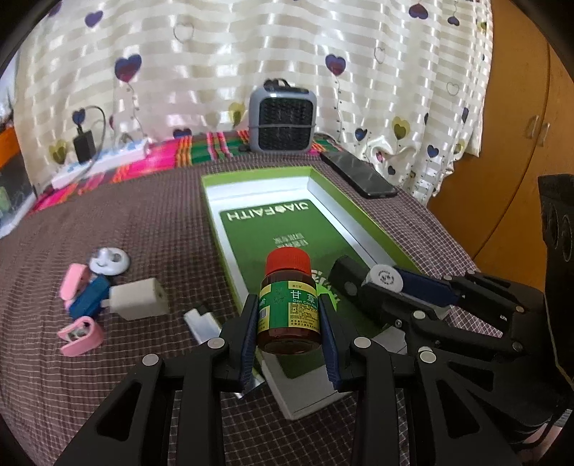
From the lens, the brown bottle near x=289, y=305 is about 10 centimeters away.
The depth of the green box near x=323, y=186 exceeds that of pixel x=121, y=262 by 10 centimeters.
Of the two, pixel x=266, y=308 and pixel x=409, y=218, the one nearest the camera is pixel x=266, y=308.
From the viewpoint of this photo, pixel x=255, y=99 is 30 centimeters away.
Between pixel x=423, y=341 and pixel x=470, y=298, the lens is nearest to pixel x=423, y=341.
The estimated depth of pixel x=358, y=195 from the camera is 31 centimeters.
